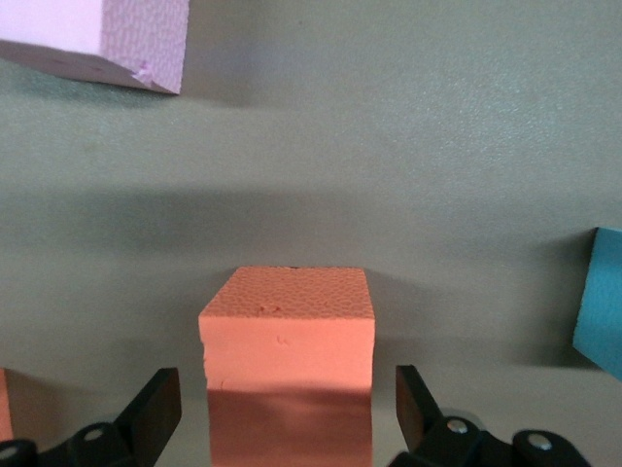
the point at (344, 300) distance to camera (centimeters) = 14.0
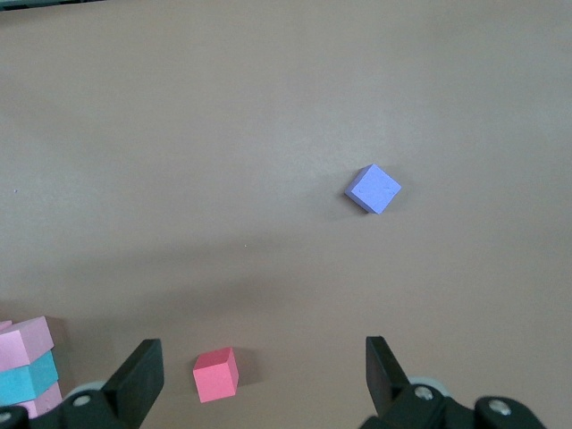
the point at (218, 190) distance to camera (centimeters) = 61.3
